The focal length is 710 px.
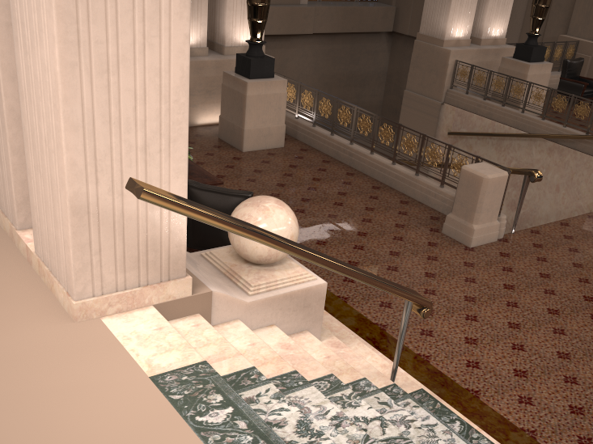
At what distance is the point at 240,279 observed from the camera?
4.92m

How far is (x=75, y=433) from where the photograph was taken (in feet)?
10.3

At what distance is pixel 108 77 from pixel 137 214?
0.76 metres

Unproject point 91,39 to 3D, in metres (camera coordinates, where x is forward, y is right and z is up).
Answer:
(3.52, -0.97, 0.86)

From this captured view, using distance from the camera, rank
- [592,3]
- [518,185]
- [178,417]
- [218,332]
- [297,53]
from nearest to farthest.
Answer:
[178,417]
[218,332]
[518,185]
[592,3]
[297,53]

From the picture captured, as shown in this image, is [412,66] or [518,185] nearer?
[518,185]

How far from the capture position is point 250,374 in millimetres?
3921

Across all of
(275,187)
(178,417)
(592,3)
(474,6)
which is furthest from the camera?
(592,3)

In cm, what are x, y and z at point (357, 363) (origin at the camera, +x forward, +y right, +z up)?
(506, 44, -102)

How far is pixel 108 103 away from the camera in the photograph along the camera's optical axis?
12.1ft

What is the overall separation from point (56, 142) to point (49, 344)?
1.06 metres

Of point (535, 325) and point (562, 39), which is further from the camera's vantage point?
point (562, 39)

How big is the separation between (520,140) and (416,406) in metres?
9.12

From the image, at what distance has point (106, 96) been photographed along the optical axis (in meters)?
3.66

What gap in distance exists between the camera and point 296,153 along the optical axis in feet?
34.1

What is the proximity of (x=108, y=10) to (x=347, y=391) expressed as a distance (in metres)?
2.47

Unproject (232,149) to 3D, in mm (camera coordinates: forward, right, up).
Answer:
(10308, -907, 1016)

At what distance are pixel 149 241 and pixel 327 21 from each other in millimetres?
17150

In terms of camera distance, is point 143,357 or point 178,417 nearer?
point 178,417

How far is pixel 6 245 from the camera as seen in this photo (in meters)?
4.79

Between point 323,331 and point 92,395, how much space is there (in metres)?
2.35

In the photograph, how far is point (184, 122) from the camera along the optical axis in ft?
13.0

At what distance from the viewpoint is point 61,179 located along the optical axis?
3.75 meters
